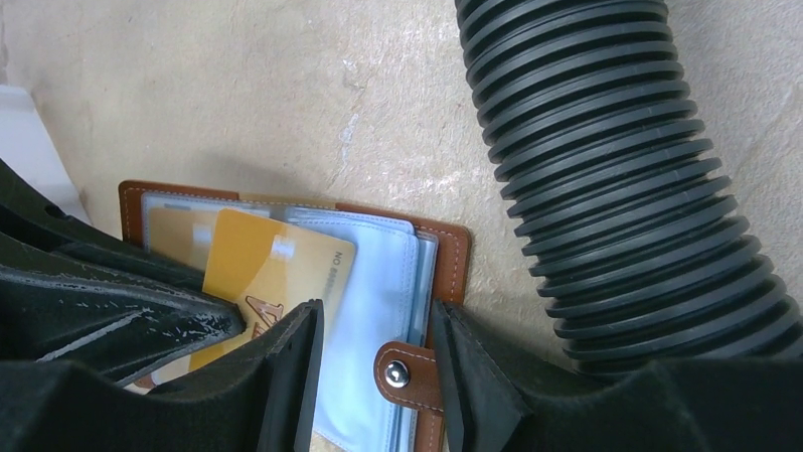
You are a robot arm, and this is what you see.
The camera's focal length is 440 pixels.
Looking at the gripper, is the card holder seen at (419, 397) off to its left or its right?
right
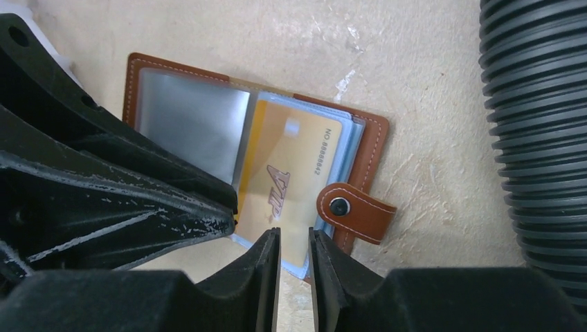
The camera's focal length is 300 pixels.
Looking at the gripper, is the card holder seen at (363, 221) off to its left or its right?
right
